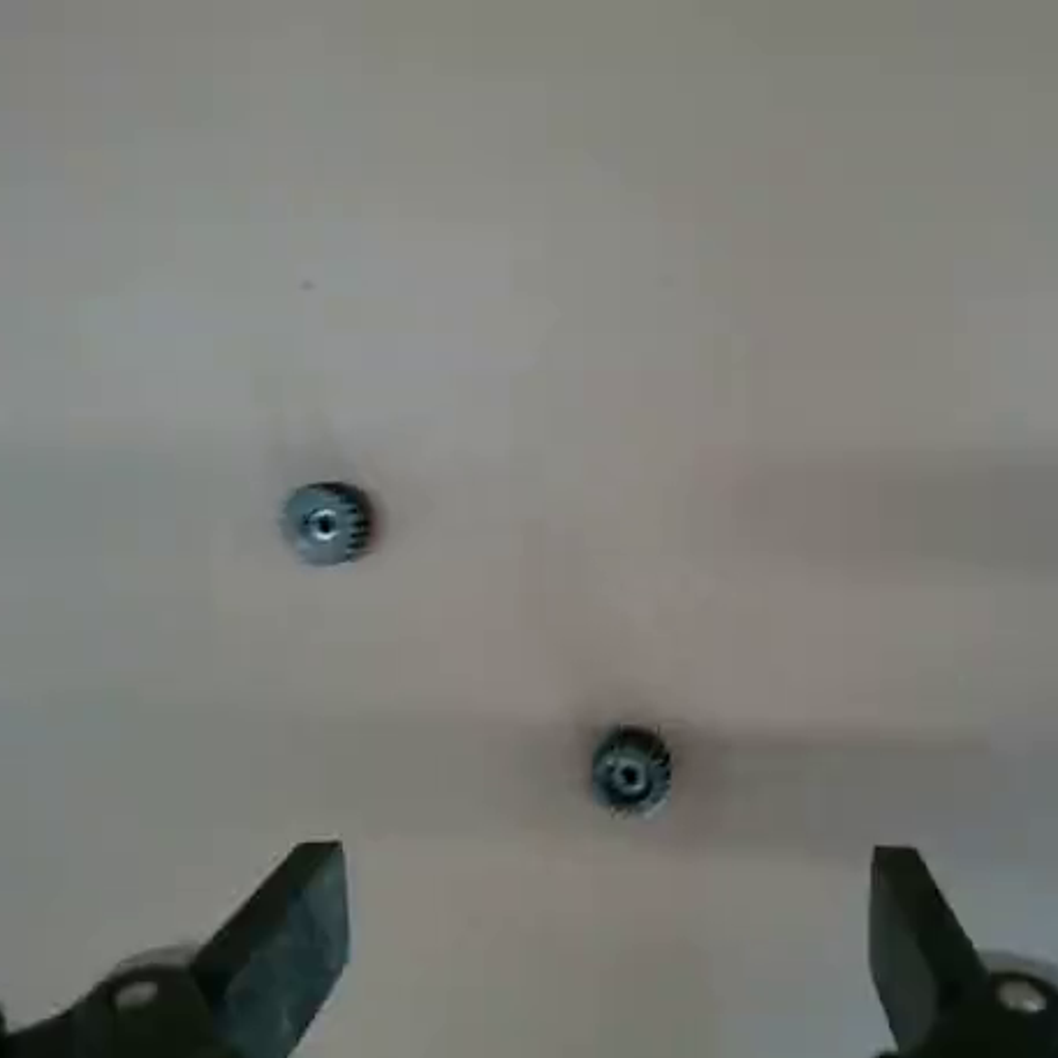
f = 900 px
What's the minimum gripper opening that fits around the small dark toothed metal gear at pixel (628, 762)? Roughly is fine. 22 mm or so.
